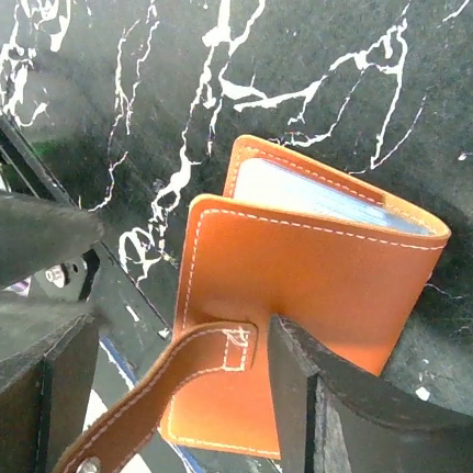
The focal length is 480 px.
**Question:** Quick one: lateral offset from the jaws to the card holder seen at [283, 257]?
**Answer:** 2.9 centimetres to the right, roughly.

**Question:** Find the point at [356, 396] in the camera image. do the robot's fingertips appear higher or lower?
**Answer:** In the camera image, the robot's fingertips appear higher than the point at [356, 396].

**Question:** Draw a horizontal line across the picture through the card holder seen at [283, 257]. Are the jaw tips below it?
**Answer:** Yes.

